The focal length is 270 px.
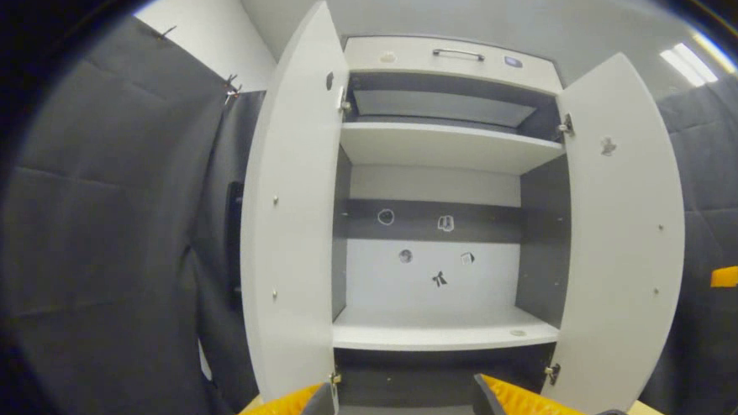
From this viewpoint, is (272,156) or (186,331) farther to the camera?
(186,331)

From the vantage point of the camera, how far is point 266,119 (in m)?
0.243

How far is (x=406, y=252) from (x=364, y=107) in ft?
1.677

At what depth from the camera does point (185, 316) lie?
0.824 meters

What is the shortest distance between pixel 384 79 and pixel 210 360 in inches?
54.98

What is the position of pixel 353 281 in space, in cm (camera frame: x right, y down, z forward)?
(-4.9, 24.8, 76.6)

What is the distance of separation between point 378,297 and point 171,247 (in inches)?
33.18

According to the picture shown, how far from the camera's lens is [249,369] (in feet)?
2.990

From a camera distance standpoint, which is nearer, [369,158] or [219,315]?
[369,158]

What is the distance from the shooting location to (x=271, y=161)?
0.254 meters

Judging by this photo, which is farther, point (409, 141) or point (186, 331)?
point (186, 331)

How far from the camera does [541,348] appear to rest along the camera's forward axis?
0.479m

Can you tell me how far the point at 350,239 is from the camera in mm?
785

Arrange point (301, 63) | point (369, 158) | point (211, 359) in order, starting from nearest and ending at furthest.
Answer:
point (301, 63) → point (369, 158) → point (211, 359)

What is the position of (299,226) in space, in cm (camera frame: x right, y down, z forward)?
(-8.9, 2.5, 33.5)

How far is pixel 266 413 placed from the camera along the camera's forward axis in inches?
3.24

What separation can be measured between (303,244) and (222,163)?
104.5 cm

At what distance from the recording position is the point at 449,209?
0.776m

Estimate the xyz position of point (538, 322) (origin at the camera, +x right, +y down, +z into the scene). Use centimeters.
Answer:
(43.1, 31.9, 52.5)

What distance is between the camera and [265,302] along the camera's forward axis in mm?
230

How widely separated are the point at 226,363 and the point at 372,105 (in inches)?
51.43

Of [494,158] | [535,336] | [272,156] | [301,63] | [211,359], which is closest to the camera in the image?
[272,156]

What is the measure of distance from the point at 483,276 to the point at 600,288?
41.7cm
